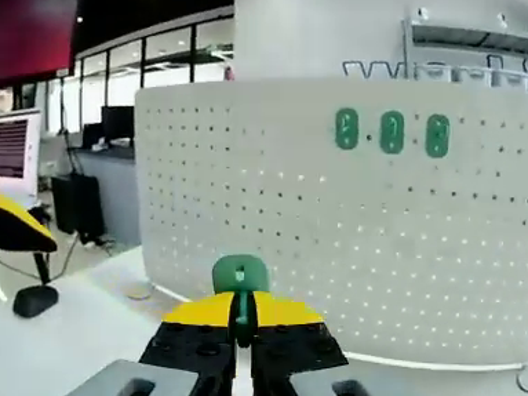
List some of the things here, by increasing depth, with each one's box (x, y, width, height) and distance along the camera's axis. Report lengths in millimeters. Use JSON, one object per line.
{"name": "black computer mouse", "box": [12, 286, 47, 33], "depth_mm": 361}
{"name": "computer monitor", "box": [81, 123, 22, 27], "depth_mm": 2666}
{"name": "computer monitor", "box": [102, 106, 33, 36], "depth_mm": 2785}

